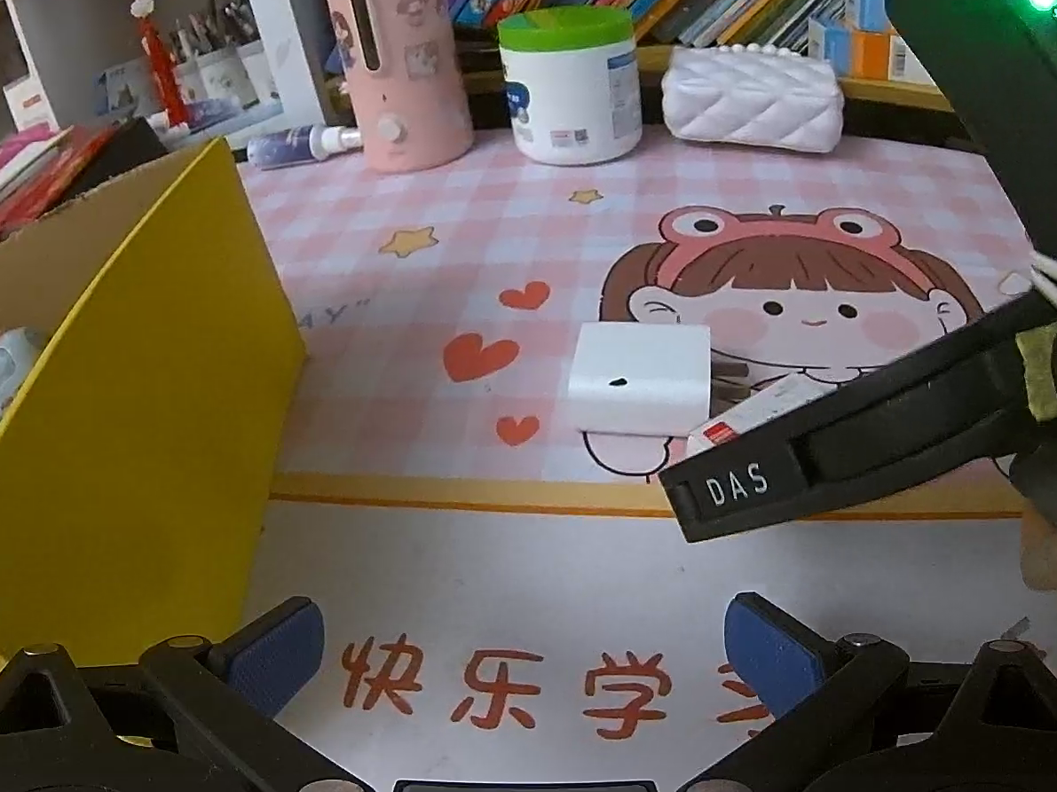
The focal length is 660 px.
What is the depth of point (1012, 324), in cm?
8.2
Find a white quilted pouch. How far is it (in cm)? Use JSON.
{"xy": [753, 102], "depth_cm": 37.6}
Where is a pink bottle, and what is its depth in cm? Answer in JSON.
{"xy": [398, 71], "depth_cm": 39.7}
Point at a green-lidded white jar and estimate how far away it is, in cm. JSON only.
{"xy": [571, 84], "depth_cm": 37.6}
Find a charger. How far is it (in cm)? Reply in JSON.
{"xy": [639, 379], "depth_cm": 23.0}
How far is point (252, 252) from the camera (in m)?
0.254
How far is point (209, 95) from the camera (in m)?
0.678
